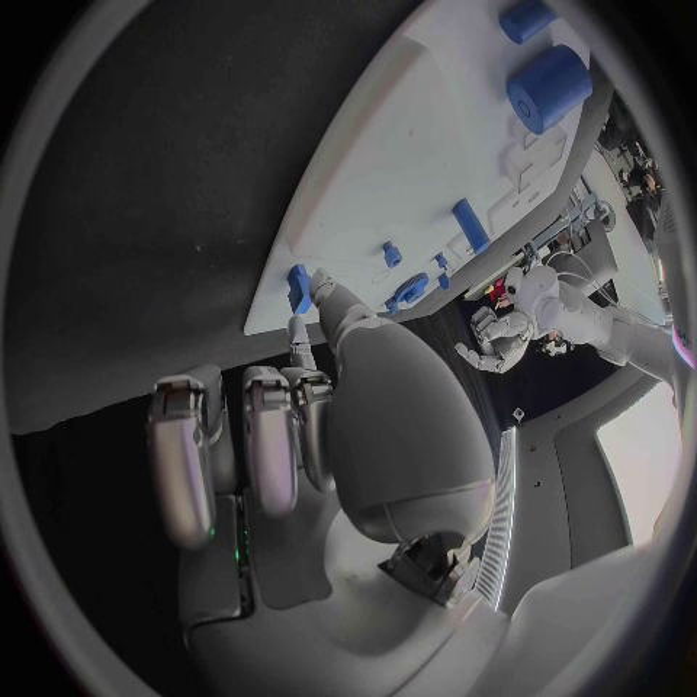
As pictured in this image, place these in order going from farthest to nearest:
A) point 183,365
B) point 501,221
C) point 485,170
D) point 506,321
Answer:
point 506,321, point 501,221, point 183,365, point 485,170

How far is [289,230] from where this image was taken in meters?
0.10

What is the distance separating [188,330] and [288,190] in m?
0.13

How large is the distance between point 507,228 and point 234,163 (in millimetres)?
420

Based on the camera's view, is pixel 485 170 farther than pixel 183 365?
No

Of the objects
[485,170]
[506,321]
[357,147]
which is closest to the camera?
[357,147]

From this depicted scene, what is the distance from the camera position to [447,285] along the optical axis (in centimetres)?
32.6

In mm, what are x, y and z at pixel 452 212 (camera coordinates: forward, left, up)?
(138, -95, 94)

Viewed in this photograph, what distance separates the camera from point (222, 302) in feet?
0.46

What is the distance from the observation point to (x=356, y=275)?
0.633ft

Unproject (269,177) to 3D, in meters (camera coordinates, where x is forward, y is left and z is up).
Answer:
(0.080, 0.037, 0.069)

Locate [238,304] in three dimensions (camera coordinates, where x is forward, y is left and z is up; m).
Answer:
(0.152, 0.089, 0.031)

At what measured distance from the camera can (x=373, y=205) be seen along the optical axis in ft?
0.33

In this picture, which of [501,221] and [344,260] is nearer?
[344,260]

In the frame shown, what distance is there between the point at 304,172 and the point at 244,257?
2.36 inches

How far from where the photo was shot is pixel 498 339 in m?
0.32

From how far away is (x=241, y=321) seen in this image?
17.5 centimetres

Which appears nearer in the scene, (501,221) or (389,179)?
(389,179)

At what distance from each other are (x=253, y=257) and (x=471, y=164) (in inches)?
6.52

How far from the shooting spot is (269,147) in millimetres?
67

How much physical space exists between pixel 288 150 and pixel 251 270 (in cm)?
7.6

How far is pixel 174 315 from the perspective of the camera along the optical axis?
11.7 centimetres
